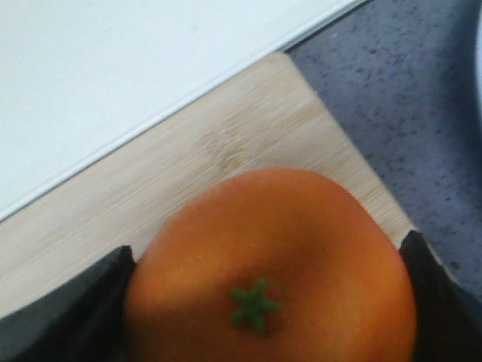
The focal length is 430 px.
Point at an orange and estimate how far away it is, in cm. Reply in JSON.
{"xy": [275, 243], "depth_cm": 8.7}
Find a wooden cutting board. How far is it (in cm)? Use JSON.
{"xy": [264, 119], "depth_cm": 17.2}
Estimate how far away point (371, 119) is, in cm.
18.6
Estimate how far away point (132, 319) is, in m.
0.092
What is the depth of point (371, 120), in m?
0.186
